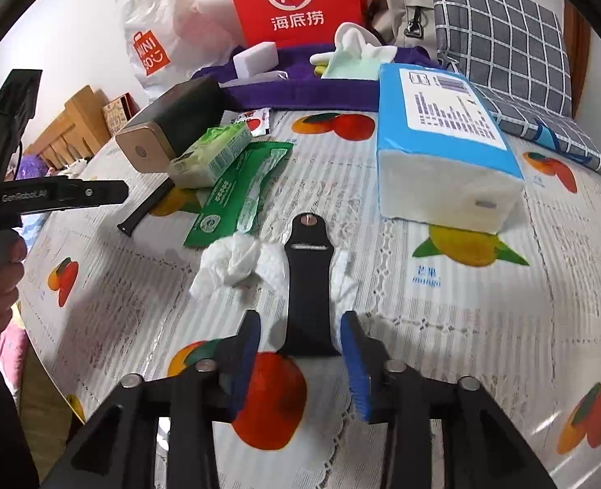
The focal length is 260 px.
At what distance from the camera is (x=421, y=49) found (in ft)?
0.855

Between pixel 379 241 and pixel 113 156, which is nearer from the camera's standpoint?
pixel 379 241

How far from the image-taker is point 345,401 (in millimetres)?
104

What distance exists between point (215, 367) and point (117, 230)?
0.697ft

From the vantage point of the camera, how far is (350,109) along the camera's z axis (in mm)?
247

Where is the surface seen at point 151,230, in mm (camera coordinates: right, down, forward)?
(-129, -13, 195)

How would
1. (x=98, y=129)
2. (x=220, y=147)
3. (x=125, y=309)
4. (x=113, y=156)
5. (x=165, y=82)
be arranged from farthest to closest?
(x=98, y=129)
(x=165, y=82)
(x=113, y=156)
(x=220, y=147)
(x=125, y=309)

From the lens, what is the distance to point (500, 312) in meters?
0.109

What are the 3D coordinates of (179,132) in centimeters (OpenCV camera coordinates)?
(-12.8, -12.0, 23.1)

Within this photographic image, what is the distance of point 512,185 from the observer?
0.333 feet

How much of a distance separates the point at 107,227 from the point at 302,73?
35.1 cm

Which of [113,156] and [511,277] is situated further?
[113,156]

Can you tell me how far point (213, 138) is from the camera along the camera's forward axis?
20.8 cm

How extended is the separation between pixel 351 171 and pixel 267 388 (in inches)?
6.36

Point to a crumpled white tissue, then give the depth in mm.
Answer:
(234, 260), 138 mm

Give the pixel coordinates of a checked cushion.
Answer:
(502,41)

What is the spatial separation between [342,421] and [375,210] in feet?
0.424

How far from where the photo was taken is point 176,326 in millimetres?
141

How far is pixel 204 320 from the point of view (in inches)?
5.54
